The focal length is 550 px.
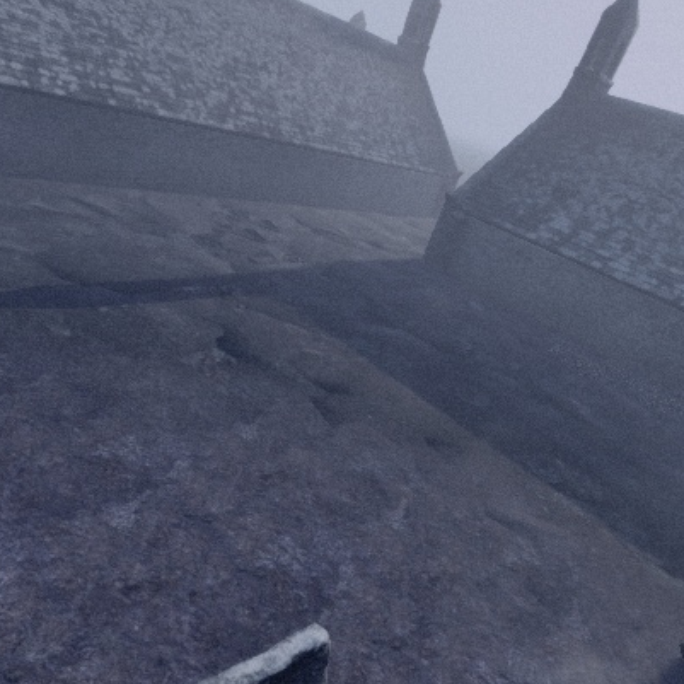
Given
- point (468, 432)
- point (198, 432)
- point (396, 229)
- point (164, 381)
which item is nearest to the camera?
point (198, 432)

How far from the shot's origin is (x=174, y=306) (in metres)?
14.6

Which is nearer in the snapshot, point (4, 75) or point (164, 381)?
point (164, 381)

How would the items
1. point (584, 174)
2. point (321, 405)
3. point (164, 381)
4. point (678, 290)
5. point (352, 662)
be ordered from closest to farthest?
point (352, 662)
point (164, 381)
point (321, 405)
point (678, 290)
point (584, 174)

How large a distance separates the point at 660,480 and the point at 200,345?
12.4 m

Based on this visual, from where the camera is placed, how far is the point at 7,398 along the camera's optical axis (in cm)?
913

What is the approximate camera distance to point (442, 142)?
1630 inches

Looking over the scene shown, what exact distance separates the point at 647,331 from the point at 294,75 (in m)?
21.7

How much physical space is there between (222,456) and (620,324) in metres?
19.2

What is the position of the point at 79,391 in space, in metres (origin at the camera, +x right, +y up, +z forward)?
(-4.98, -0.96, 9.96)

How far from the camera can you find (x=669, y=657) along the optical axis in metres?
8.65

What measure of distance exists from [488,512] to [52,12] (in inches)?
916

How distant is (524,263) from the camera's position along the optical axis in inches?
1006

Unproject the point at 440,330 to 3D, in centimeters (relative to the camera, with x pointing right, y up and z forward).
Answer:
(342, 28, 1978)

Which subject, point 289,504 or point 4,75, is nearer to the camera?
point 289,504

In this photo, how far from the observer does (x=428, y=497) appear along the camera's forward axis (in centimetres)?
1050

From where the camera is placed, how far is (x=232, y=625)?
656 cm

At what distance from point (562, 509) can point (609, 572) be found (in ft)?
5.58

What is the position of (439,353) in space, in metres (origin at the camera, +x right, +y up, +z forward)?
(3.02, -0.49, 17.65)

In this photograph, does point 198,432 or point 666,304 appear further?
point 666,304

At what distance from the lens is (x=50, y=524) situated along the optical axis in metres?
7.04

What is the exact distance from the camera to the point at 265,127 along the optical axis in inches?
1108

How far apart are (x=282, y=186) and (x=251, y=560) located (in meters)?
25.4
